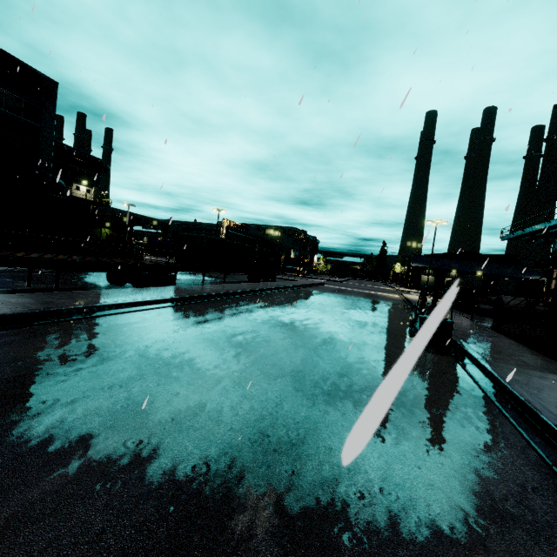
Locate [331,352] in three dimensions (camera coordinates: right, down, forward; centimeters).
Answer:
(151, 214, 801)

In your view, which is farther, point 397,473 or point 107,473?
point 397,473

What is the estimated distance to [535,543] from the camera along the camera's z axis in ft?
8.78

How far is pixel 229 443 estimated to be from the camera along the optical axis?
11.7 ft

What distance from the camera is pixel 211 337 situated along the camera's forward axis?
26.5ft

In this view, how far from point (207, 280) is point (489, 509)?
86.2 ft

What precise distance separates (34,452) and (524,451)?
257 inches

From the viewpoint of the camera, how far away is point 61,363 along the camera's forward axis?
5203 mm

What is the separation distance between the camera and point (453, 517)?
2857mm

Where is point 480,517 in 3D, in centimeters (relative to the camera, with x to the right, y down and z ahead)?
(211, 249, 290)

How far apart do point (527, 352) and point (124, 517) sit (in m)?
13.2

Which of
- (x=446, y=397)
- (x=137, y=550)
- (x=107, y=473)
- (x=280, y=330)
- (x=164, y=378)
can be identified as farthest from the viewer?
(x=280, y=330)

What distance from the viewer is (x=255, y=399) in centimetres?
479

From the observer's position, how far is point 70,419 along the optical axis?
3.63m

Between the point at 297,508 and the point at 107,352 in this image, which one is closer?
the point at 297,508

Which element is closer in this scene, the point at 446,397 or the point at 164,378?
the point at 164,378

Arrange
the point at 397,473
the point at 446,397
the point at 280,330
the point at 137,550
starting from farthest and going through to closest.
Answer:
the point at 280,330, the point at 446,397, the point at 397,473, the point at 137,550

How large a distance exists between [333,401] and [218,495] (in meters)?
2.79

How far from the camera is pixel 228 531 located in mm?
2416

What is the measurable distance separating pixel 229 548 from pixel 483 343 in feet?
39.6

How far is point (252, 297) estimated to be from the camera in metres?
18.0

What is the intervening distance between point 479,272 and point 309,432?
221ft

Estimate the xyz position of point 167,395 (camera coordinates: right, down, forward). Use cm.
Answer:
(-181, 191, 454)
